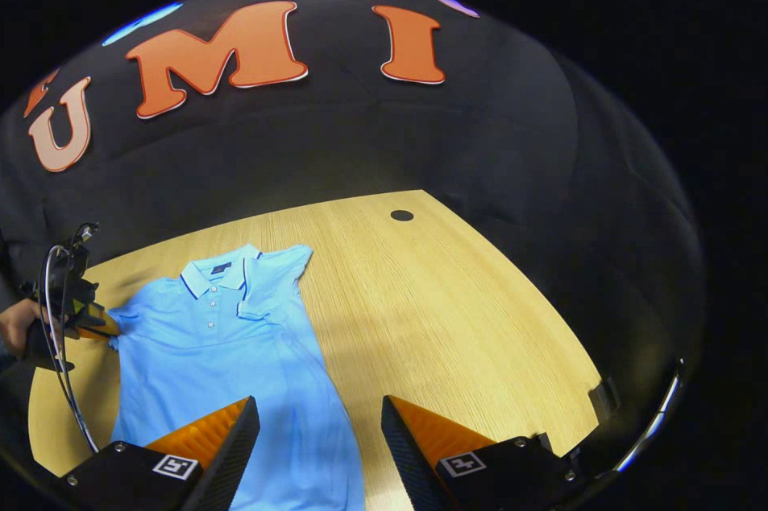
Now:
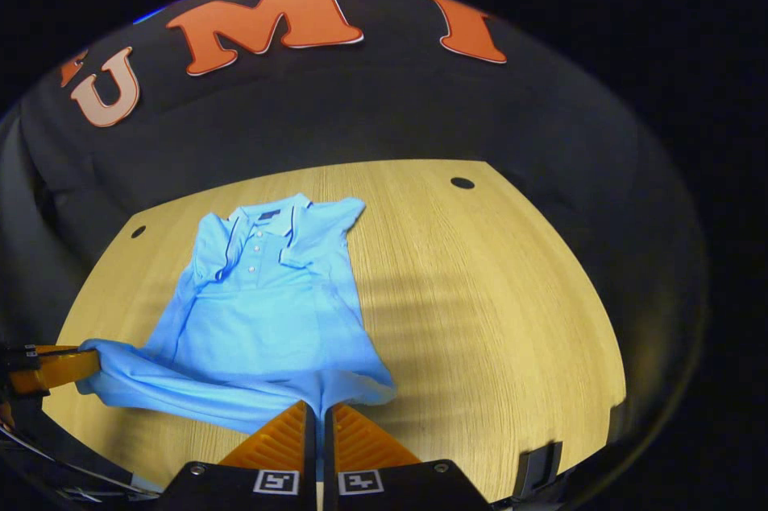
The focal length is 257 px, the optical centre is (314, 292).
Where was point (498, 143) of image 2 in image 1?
[433, 169]
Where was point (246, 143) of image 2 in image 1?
[191, 194]
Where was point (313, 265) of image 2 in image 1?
[271, 316]
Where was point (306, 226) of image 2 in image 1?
[259, 277]
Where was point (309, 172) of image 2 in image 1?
[255, 220]
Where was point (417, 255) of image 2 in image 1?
[367, 294]
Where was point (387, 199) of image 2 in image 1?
[332, 241]
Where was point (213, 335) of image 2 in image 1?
[184, 391]
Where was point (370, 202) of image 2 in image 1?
[316, 246]
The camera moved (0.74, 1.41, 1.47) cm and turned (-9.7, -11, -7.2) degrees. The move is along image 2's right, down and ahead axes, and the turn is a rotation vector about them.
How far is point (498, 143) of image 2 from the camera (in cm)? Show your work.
Same point in image 1: (433, 169)
Lens distortion: too large to triangulate
Depth: about 39.2 cm
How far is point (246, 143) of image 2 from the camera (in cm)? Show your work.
Same point in image 1: (191, 194)
Lens distortion: too large to triangulate
Depth: about 48.6 cm
